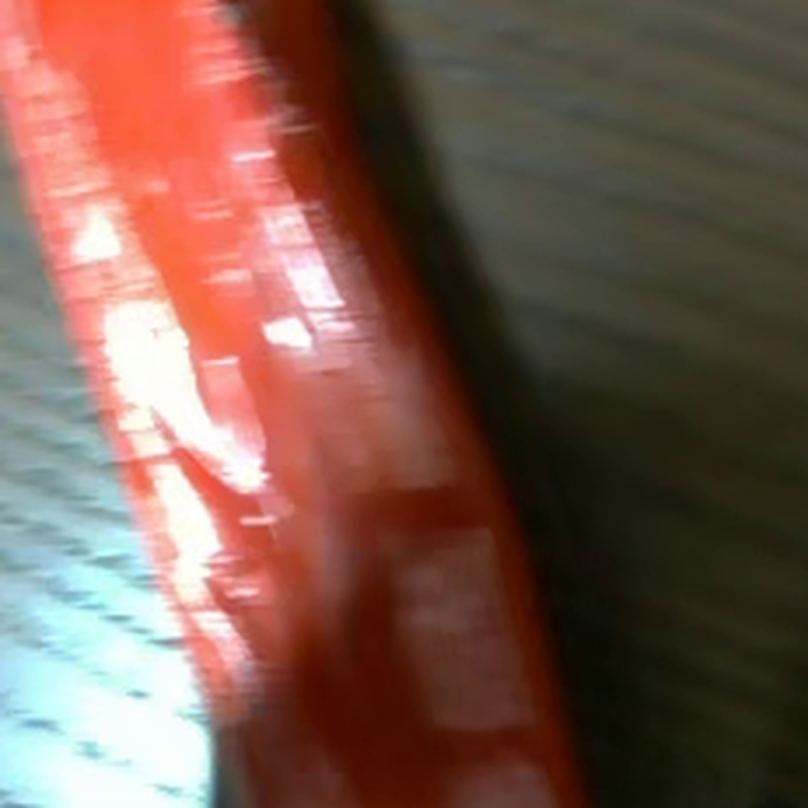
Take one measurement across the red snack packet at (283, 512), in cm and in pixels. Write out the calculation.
Real size ~ 2.8 cm
Edge pixels: (153, 552), (484, 451)
Apparent size = sqrt((484 - 153)**2 + (552 - 451)**2) = 346 px
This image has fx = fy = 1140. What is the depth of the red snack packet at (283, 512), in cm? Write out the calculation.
Depth = focal length * real size / apparent size = 1140 * 2.8 / 346 = 9.2 cm
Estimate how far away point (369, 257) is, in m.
0.084
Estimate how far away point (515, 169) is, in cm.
9.3
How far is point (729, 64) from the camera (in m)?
0.089
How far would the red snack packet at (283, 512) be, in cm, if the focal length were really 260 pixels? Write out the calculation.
Depth = focal length * real size / apparent size = 260 * 2.8 / 346 = 2.1 cm
